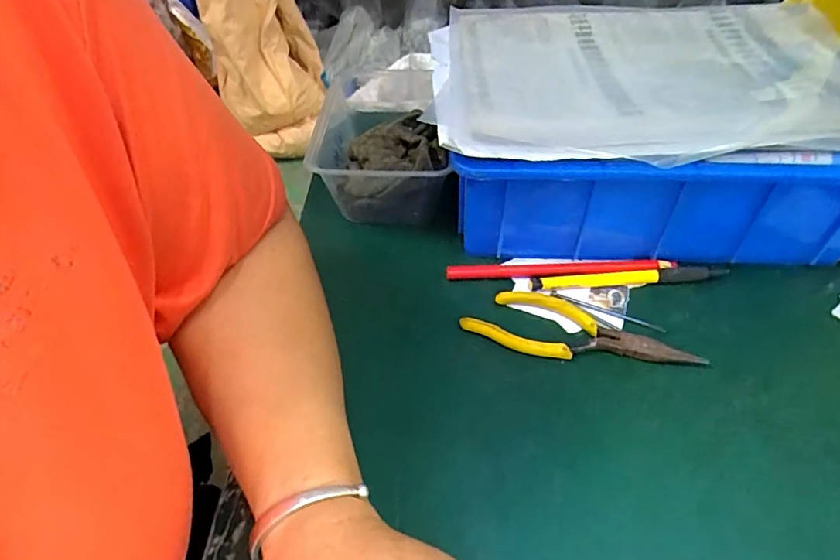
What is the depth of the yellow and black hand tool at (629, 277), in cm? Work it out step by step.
Edge pixels: (530, 285), (728, 271)
Actual span across the line of sight ≈ 13.9 cm
Apparent span = √((728 - 530)² + (285 - 271)²) = 198 px
Focal length ≈ 510 px
Distance = focal length · actual span / apparent span = 510 · 13.9 / 198 = 35.8 cm
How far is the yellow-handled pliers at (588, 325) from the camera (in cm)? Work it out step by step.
Edge pixels: (459, 320), (708, 364)
Actual span across the line of sight ≈ 16.1 cm
Apparent span = √((708 - 459)² + (364 - 320)²) = 253 px
Distance = focal length · actual span / apparent span = 510 · 16.1 / 253 = 32.5 cm
